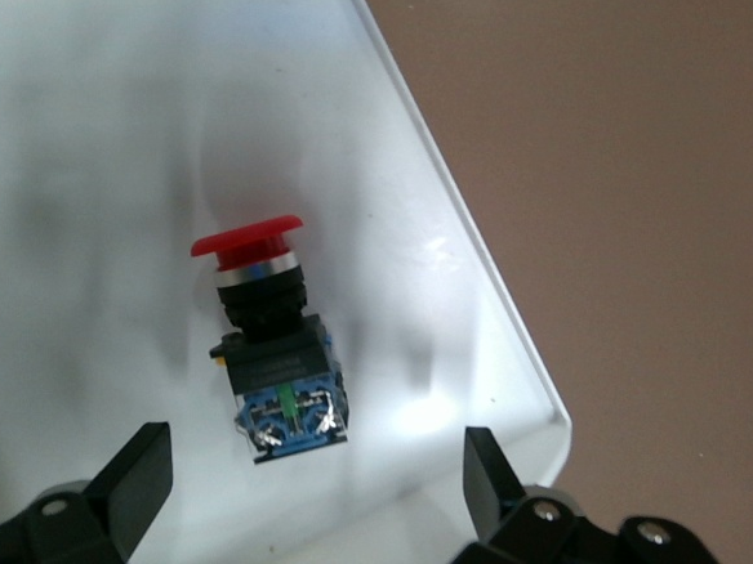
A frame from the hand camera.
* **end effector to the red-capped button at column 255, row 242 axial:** 0.02 metres
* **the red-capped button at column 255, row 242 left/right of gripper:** left
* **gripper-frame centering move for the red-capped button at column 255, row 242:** left: 0.02 metres; up: 0.06 metres
